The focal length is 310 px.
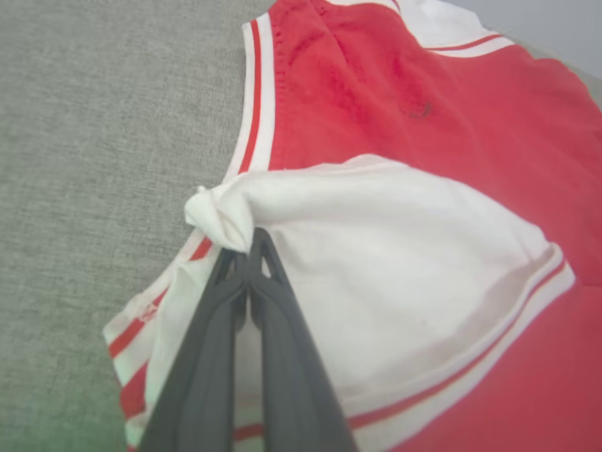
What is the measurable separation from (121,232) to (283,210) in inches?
2.25

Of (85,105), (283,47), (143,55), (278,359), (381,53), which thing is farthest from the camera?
(381,53)

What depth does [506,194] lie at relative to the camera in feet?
0.554

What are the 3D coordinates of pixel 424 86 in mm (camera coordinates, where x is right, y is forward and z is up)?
(68, 177, 78)

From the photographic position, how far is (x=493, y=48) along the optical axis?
0.216 metres

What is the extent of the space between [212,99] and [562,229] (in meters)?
0.185

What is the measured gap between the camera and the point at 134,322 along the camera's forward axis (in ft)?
0.296

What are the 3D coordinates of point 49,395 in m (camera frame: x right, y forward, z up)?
(-0.070, 0.077, -0.048)

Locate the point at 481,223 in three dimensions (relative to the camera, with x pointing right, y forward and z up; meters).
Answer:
(0.073, 0.135, 0.002)

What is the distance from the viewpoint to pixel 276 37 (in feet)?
0.516

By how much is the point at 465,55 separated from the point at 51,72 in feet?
0.788

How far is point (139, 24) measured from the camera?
0.476ft

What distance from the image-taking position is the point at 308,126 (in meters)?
0.146

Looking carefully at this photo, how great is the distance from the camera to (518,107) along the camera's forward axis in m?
0.203

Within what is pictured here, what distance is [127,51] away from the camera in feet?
0.440

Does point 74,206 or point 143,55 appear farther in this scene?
point 143,55

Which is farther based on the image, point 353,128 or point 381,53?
point 381,53

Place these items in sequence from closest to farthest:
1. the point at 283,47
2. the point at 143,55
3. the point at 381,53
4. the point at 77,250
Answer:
the point at 77,250 → the point at 143,55 → the point at 283,47 → the point at 381,53

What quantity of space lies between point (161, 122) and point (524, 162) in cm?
19.2

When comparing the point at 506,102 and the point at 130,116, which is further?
the point at 506,102

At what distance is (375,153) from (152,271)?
11.0 centimetres

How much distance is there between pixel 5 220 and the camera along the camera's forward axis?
8.8 cm

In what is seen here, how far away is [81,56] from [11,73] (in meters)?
0.030
